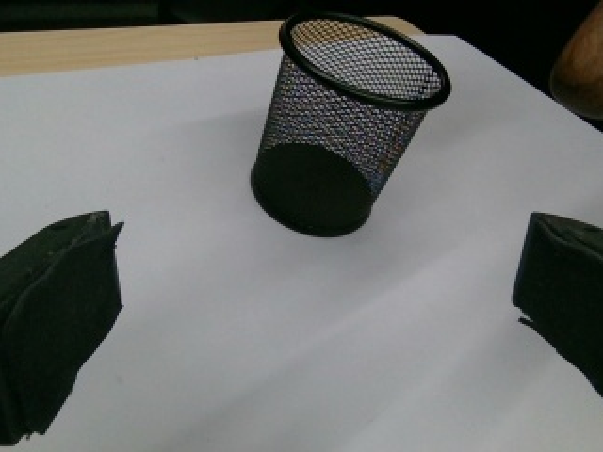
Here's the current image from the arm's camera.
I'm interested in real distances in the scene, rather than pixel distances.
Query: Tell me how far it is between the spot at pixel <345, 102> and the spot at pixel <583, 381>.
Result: Around 206 mm, point to point.
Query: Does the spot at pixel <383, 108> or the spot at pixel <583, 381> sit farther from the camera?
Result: That would be the spot at pixel <583, 381>.
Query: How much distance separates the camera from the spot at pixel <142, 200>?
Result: That's 231 mm.
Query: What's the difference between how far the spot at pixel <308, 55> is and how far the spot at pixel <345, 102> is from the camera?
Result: By about 49 mm.
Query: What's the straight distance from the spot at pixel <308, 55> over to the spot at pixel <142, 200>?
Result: Best guess: 126 mm.
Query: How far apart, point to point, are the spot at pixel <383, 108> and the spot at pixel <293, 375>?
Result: approx 127 mm
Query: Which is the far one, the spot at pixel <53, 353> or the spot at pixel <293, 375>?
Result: I'd go with the spot at pixel <293, 375>.
